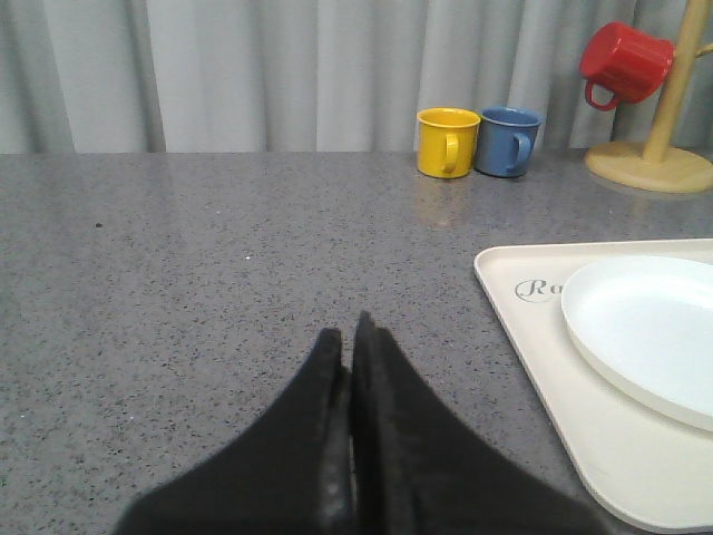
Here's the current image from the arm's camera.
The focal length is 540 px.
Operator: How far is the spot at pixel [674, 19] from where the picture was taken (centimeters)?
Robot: roughly 69.0 cm
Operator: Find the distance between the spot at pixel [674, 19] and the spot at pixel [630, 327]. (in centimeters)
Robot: roughly 48.4 cm
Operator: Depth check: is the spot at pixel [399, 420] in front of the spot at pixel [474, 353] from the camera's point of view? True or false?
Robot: true
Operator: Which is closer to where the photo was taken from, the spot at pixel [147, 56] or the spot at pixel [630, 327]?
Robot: the spot at pixel [630, 327]
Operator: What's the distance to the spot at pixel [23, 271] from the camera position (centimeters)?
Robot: roughly 47.0 cm
